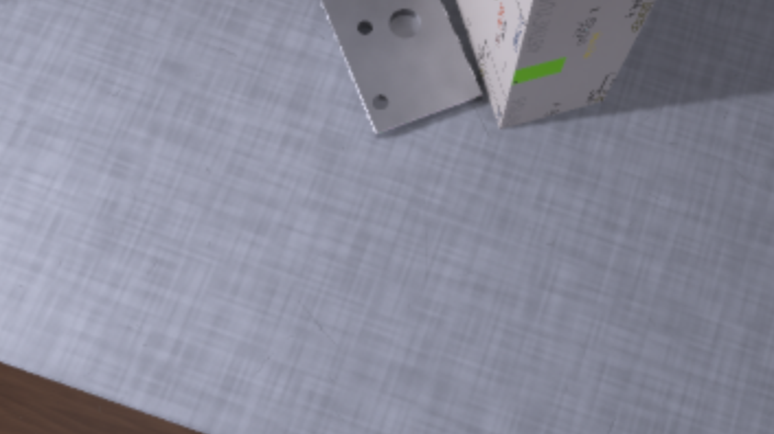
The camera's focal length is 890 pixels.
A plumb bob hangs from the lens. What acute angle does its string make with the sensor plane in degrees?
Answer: About 75 deg
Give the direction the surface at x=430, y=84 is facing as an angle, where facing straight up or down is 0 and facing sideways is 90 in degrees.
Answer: About 0 deg
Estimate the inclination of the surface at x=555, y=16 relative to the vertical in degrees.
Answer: About 0 deg
